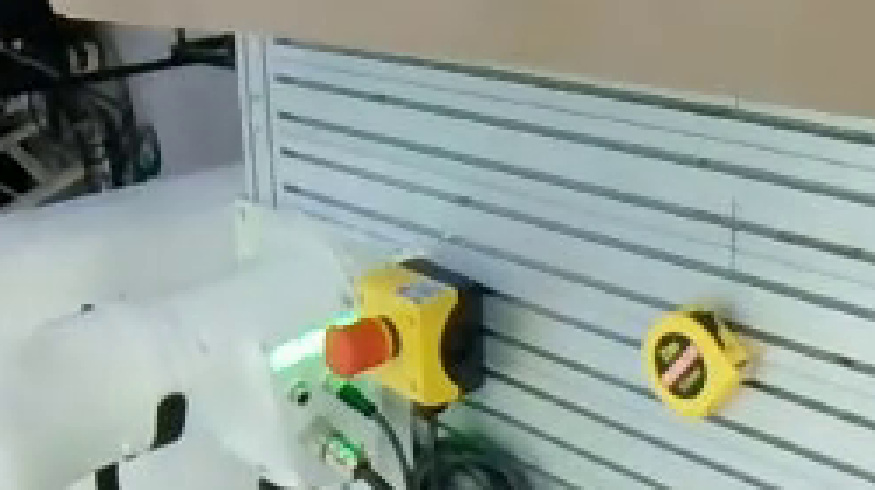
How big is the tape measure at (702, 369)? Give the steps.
Real size ≈ 6.1 cm
Endpoints: (656, 323), (730, 397)
Size in the image = √((730 − 656)² + (397 − 323)²) = 105 px
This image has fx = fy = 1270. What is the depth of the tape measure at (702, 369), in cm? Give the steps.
Distance = focal length × real size / size in the image = 1270 × 6.1 / 105 = 73.8 cm
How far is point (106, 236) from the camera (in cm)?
200.8
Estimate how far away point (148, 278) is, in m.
2.076
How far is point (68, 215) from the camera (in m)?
2.058
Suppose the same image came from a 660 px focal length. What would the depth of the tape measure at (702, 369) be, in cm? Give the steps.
Distance = focal length × real size / size in the image = 660 × 6.1 / 105 = 38.3 cm
